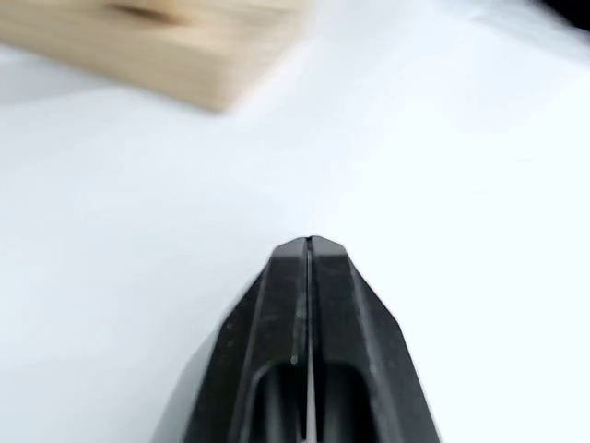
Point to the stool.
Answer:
(183,46)

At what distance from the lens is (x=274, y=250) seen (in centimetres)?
8.0

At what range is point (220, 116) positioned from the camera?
0.469 feet

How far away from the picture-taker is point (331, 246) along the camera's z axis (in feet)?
0.257
